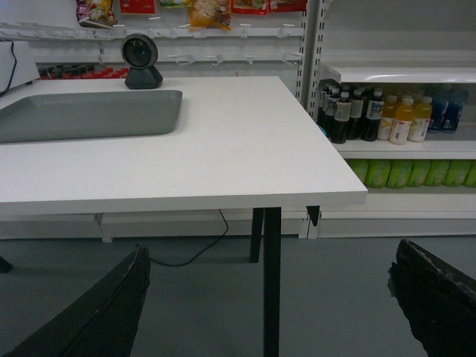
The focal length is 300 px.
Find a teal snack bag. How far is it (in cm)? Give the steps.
Pixel: (379, 167)
Opposite edges: (367, 171), (387, 175)
Span in pixels = √((387 - 367)² + (175 - 171)²) = 20 px
Real span ≈ 9.7 cm
Distance from the camera = focal length × real span / span in pixels = 300 × 9.7 / 20 = 145.5 cm
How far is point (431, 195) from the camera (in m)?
1.39
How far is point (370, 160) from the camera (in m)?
1.39
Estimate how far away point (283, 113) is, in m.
0.63
